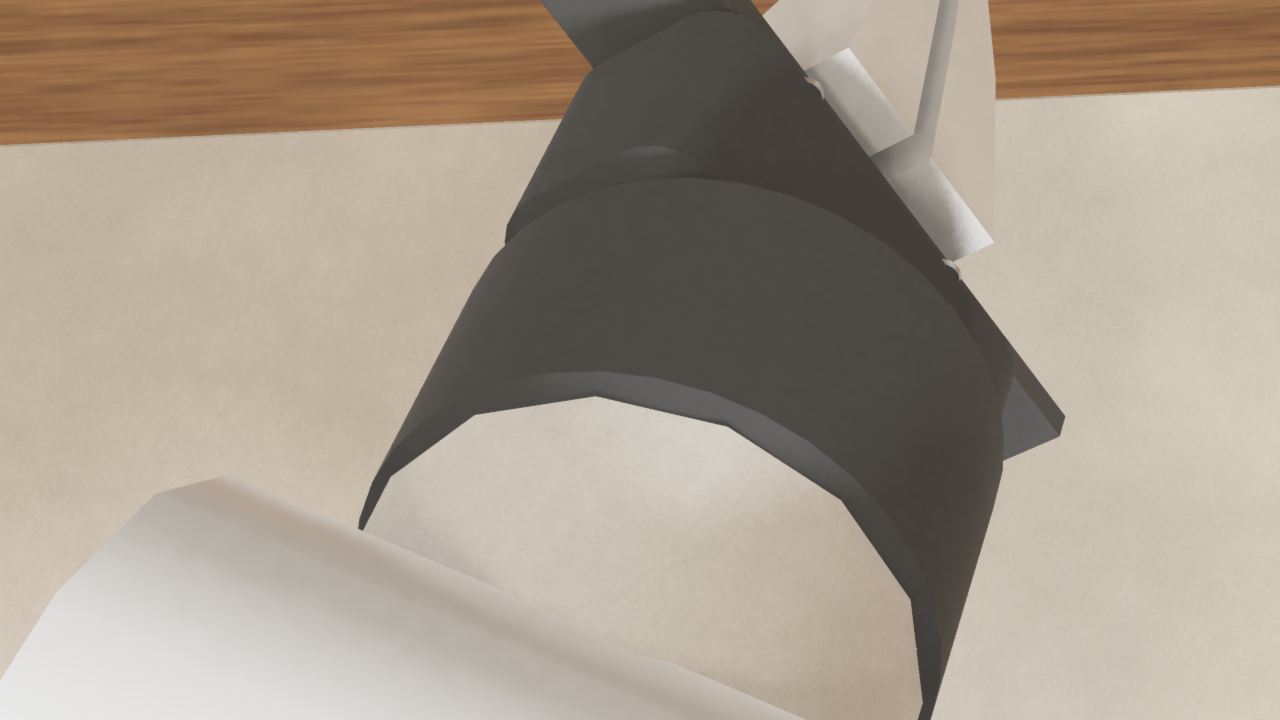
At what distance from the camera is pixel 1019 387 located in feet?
1.696

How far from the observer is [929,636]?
429 millimetres

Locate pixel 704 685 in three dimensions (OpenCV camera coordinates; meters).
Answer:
(0.007, 0.035, 0.381)

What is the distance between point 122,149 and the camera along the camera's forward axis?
719 mm

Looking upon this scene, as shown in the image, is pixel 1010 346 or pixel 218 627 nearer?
pixel 218 627

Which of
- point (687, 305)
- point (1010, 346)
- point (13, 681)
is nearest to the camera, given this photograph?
point (13, 681)

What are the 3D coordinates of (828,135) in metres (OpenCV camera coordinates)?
(0.026, -0.031, 0.489)

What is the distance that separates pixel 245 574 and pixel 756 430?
0.073 meters

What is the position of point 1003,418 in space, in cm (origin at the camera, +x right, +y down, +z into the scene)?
(5.3, 0.8, 52.1)

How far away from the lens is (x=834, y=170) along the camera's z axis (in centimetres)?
48.7

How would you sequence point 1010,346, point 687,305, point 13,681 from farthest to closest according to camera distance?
point 1010,346
point 687,305
point 13,681

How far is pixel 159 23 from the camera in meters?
1.805

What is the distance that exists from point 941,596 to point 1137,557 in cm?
24.7

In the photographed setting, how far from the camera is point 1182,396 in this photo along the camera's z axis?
69.0cm

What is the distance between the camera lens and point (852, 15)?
514 millimetres

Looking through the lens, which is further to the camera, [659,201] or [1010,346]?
[1010,346]

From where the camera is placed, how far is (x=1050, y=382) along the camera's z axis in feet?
2.269

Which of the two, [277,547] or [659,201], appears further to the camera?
[659,201]

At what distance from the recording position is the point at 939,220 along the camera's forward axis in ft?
1.675

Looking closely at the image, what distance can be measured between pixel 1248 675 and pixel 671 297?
0.851ft

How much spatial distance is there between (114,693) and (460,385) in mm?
87

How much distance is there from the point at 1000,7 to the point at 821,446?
141.8 cm
